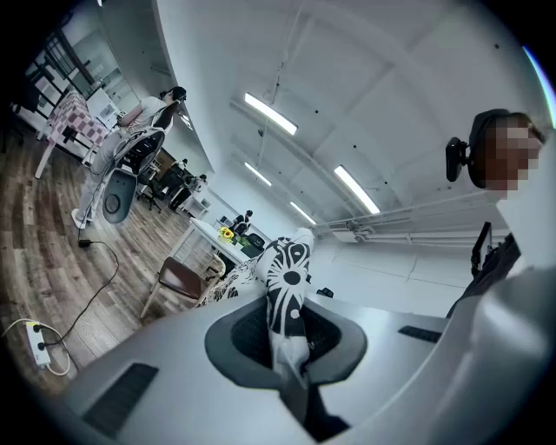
farther from lens, point (351, 229) or the fabric located at (287, 270):
point (351, 229)
range to point (304, 203):
4.8 m
farthest of point (295, 257) and point (351, 281):
point (351, 281)
lens-to-point (365, 166) distance:
2.5 m
depth reading for point (236, 189):
5.3 m
sensor-to-point (300, 252) distance:
0.1 m
point (351, 229) to the fabric located at (287, 270) straight line:
4.1 m
